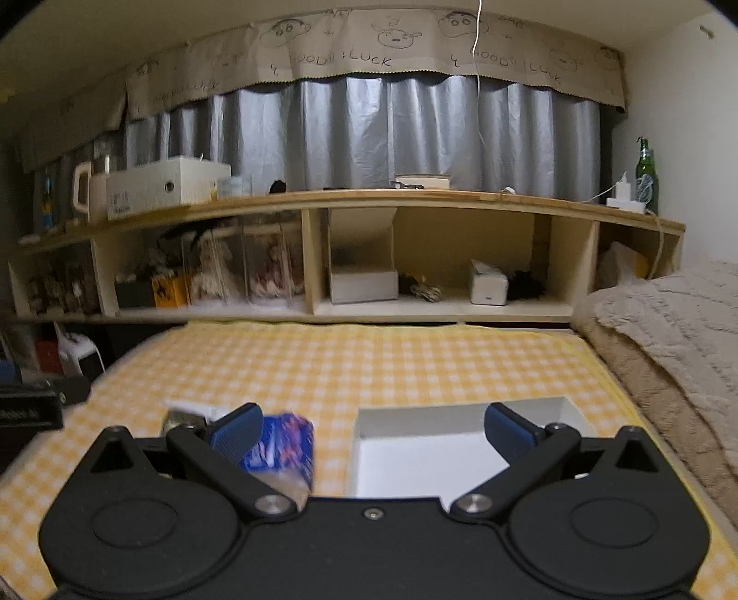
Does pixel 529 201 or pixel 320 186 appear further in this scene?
pixel 320 186

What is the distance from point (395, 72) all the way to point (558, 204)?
2.036 ft

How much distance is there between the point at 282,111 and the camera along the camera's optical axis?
0.921 m

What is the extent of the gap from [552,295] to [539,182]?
1.183 feet

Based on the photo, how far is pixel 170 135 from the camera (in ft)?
3.089

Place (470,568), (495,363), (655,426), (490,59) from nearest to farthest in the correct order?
(470,568) < (655,426) < (495,363) < (490,59)

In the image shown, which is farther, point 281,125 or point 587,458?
point 281,125

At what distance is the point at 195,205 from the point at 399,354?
592 mm

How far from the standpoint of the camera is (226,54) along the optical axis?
0.806 meters

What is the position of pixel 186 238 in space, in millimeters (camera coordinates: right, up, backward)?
(-511, 220, -803)

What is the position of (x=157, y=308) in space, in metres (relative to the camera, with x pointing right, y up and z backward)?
(-0.656, 0.035, -0.874)

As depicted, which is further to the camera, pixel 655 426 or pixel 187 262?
pixel 187 262

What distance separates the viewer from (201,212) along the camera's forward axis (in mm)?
717

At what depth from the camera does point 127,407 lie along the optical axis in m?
0.465

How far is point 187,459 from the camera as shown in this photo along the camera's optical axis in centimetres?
6.8

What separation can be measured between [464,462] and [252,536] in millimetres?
421

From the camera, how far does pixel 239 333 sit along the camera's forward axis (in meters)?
0.751

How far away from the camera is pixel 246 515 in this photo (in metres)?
0.053

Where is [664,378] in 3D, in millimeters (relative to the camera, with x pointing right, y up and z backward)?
(488, -99, -424)

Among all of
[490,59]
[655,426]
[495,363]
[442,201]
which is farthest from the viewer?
[490,59]

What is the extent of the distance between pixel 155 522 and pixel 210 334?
2.579 ft

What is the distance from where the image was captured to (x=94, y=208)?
0.721m

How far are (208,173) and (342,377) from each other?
0.653 meters
